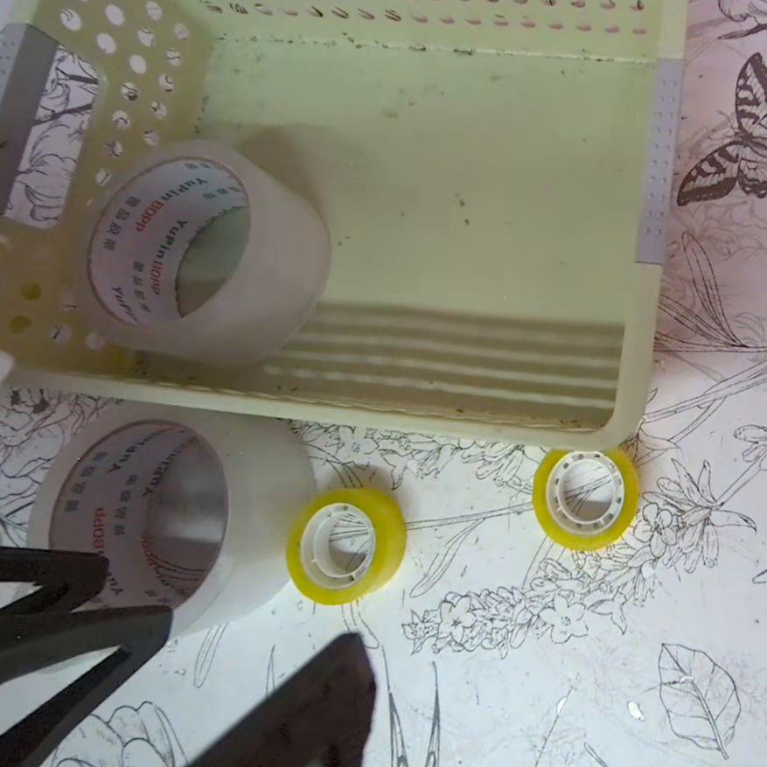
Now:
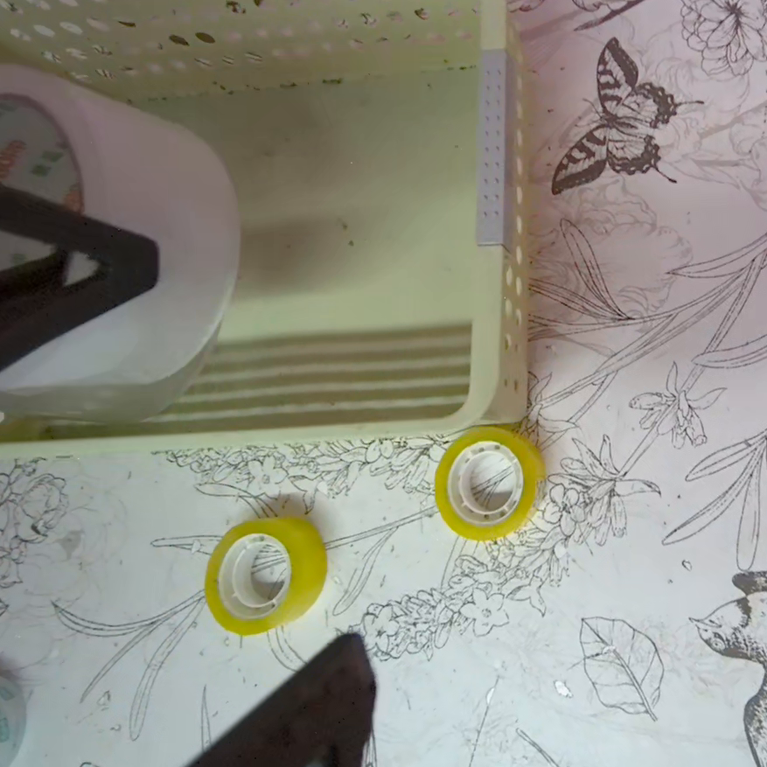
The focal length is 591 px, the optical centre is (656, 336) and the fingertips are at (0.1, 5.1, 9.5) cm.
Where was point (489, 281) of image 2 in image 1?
[645, 300]
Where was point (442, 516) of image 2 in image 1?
[536, 517]
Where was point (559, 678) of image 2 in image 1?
[633, 699]
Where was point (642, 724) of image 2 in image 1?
[712, 760]
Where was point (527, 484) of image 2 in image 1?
[627, 501]
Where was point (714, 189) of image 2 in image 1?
out of view
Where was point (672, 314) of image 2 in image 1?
out of view
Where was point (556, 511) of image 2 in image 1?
[647, 529]
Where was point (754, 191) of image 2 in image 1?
out of view
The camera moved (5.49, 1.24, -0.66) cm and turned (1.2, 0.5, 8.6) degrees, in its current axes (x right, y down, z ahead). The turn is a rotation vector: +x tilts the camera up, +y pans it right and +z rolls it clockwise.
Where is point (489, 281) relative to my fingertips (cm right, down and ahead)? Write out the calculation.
Match in image 1: (645, 300)
Lens distortion: small
Corrected for the turn = (645, 300) rotated by (-1.2, -0.5, -8.6) degrees = (636, 315)
Disparity in x = 636 - 489 = 147 px
Pixels from centre = 636 - 656 = -20 px
Depth = (focal length * move right - pixels from centre * move ahead) / disparity = (591 * 5.49 - (-20) * (-0.66)) / 147 = (3244.59 - 13.2) / 147 = 3231.39 / 147 = 22.0 cm
Right of the camera = (x - centre x) * depth / focal length = (489 - 656) * 22.0 / 591 = -6.2 cm
Down from the camera = (y - centre y) * depth / focal length = (281 - 336) * 22.0 / 591 = -2.0 cm
Offset = (right, down, depth) - fingertips = (-6.2, -2.0, 22.0) - (0.1, 5.1, 9.5) = (-6.3, -7.1, 12.5) cm
Would the fingertips close on that exact spot? no
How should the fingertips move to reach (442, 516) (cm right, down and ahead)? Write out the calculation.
Match in image 1: (536, 517)
Lens distortion: small
Corrected for the turn = (536, 517) rotated by (-1.2, -0.5, -8.6) degrees = (559, 547)
Disparity in x = 559 - 442 = 117 px
Pixels from centre = 559 - 656 = -97 px
Depth = (focal length * move right - pixels from centre * move ahead) / disparity = (591 * 5.49 - (-97) * (-0.66)) / 117 = (3244.59 - 64.02) / 117 = 3180.57 / 117 = 27.2 cm
Right of the camera ≈ -9.8 cm
Down from the camera ≈ 7.7 cm
Offset = (right, down, depth) - fingertips = (-9.8, 7.7, 27.2) - (0.1, 5.1, 9.5) = (-9.9, 2.6, 17.7) cm
Would the fingertips close on that exact spot? no
